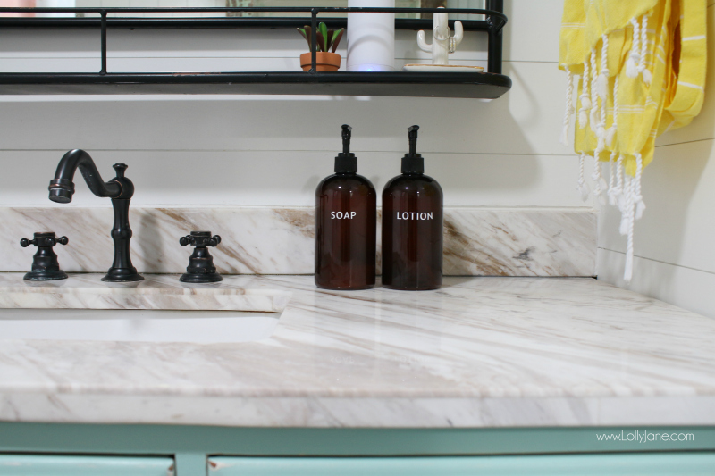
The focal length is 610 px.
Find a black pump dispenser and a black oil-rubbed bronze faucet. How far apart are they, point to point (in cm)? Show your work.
Black pump dispenser: at (346, 224), depth ≈ 74.8 cm
Black oil-rubbed bronze faucet: at (101, 189), depth ≈ 75.8 cm
Difference across the image ≈ 30.5 cm
Depth difference = 75.8 - 74.8 = 1.0 cm
Total distance = √(difference across the image² + depth difference²) = √(30.5² + 1.0²) = 30.5 cm
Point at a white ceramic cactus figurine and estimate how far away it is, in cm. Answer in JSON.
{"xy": [441, 39], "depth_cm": 81.5}
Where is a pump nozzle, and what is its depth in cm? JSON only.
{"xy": [346, 154], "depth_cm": 75.9}
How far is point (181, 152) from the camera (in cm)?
89.3
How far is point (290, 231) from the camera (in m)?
0.88
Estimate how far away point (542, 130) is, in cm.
89.8
